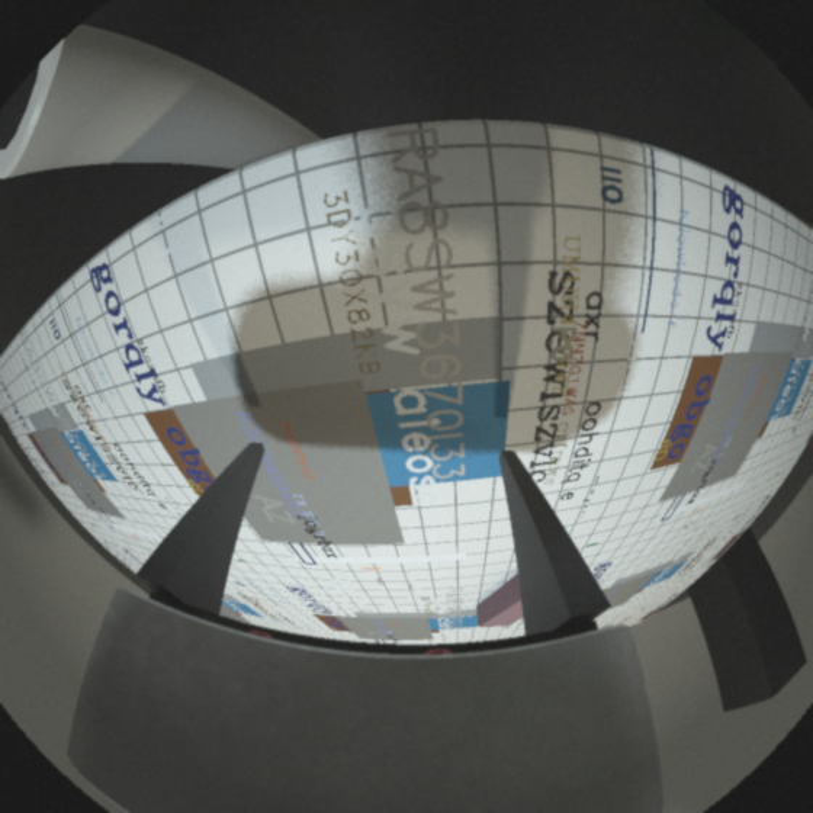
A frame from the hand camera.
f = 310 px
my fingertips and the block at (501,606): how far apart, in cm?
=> 18.8 centimetres
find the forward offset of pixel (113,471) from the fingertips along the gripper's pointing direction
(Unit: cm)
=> 1.4 centimetres
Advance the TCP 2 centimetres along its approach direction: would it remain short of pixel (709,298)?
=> No
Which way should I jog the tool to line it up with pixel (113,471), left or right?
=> Left
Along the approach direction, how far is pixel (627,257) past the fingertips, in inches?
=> 0.4 inches
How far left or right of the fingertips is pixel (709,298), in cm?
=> Right by 13.9 centimetres
